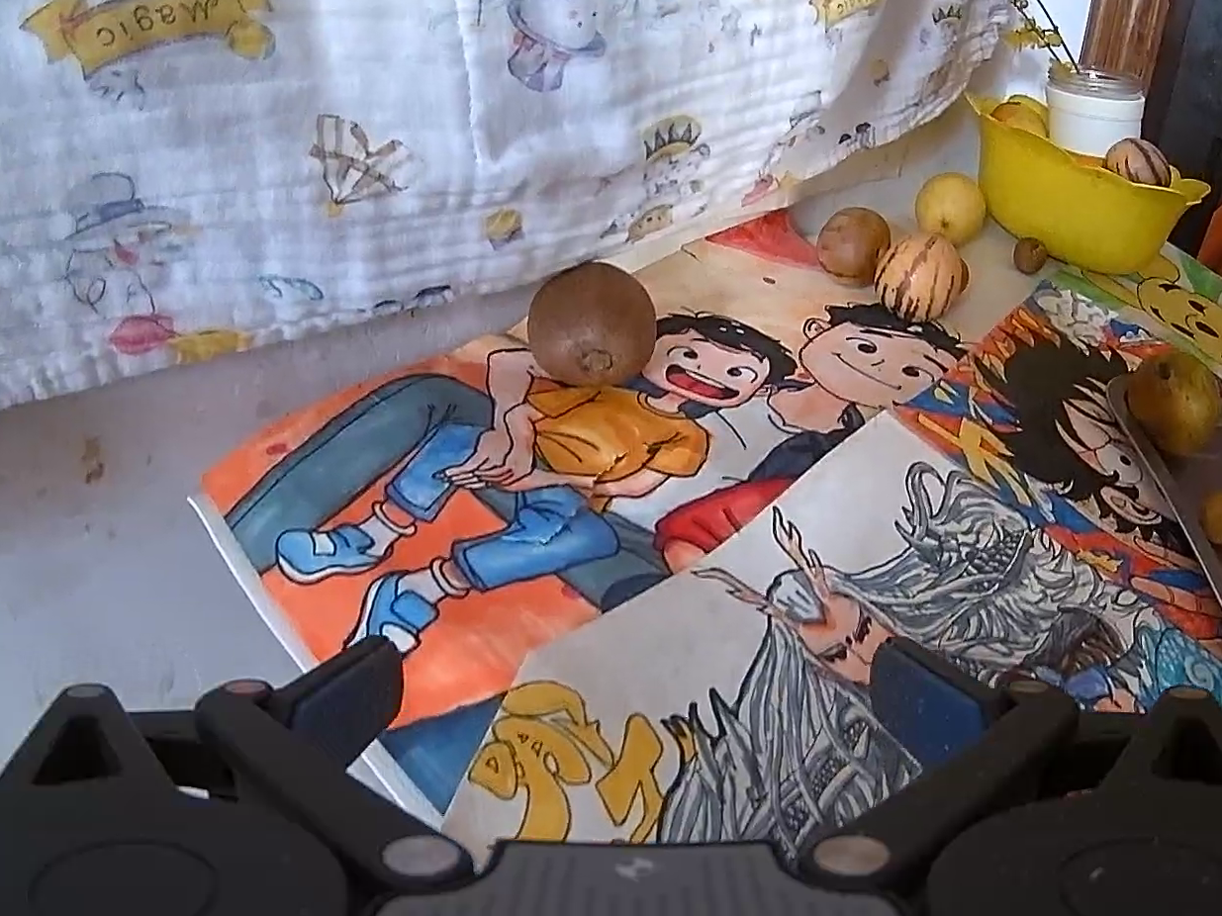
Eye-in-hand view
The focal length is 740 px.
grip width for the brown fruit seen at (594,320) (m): 0.05
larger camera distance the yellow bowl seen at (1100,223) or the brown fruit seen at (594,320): yellow bowl
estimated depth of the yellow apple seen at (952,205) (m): 0.46
